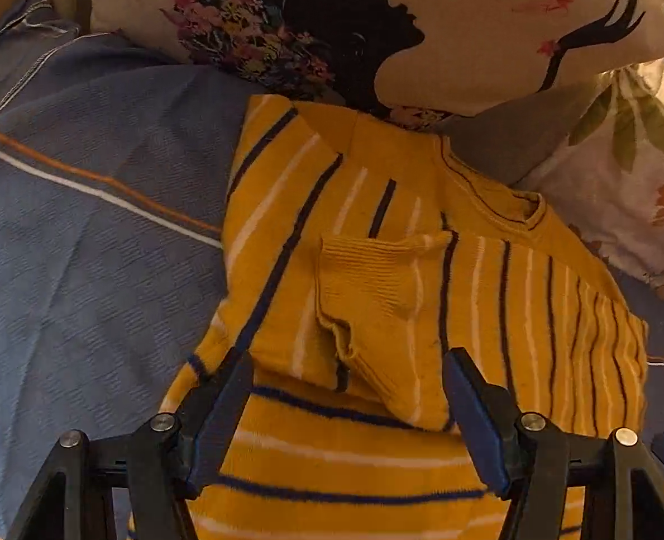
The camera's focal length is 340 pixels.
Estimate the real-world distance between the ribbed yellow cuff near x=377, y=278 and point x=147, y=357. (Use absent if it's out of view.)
4.5 inches
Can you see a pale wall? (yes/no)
No
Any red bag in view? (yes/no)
No
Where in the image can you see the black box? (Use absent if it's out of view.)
absent
